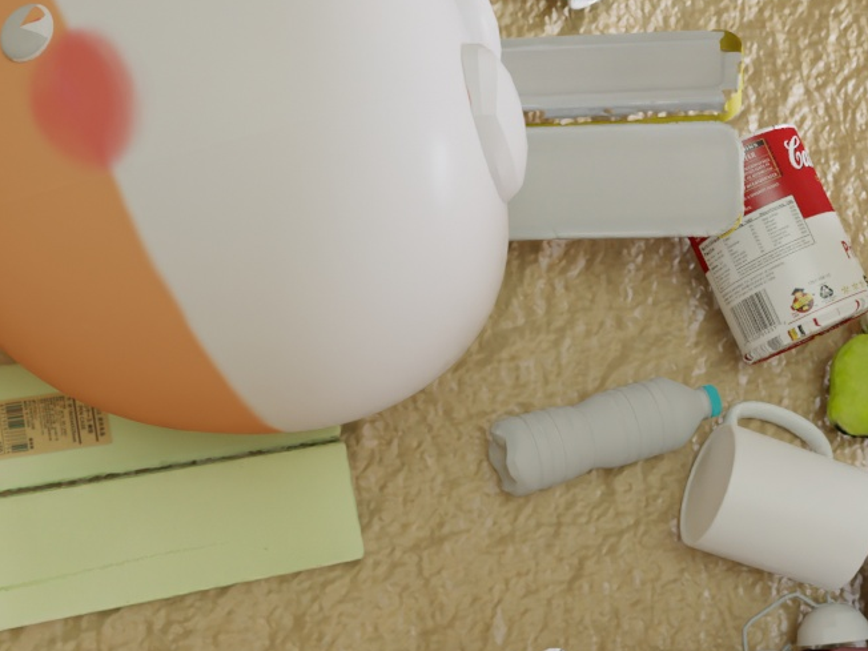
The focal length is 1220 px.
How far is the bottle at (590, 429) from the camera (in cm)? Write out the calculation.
Opposite edges: (491, 463), (719, 397)
Real size: about 13.6 cm
Apparent size = sqrt((719 - 491)^2 + (463 - 397)^2) = 237 px
Distance from the camera = focal length * real size / apparent size = 1220 * 13.6 / 237 = 70.0 cm
